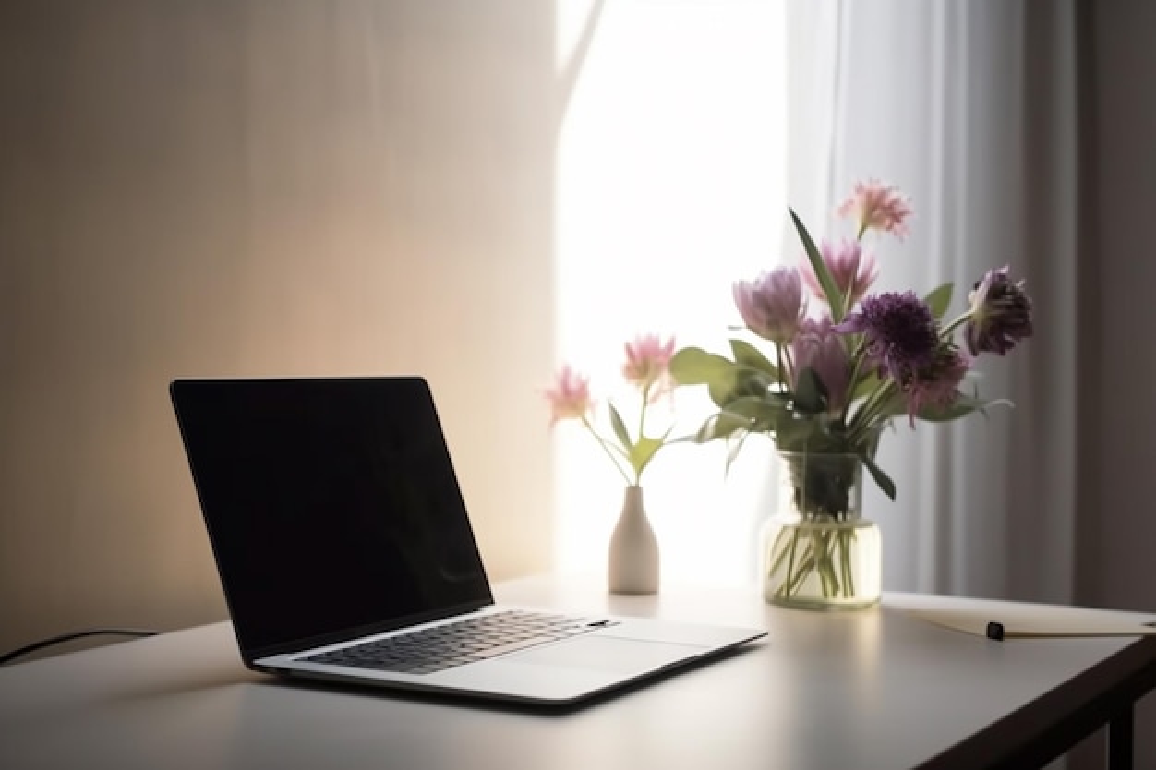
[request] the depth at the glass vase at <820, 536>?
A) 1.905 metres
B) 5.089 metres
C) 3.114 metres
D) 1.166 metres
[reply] A
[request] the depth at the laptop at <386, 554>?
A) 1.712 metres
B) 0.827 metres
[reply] A
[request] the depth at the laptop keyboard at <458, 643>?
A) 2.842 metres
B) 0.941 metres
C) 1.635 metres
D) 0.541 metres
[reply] C
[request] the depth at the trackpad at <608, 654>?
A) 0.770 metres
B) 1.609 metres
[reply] B
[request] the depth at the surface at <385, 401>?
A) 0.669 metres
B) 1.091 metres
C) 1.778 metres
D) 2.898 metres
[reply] C
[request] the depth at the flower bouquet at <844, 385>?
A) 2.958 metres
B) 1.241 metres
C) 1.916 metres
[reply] C
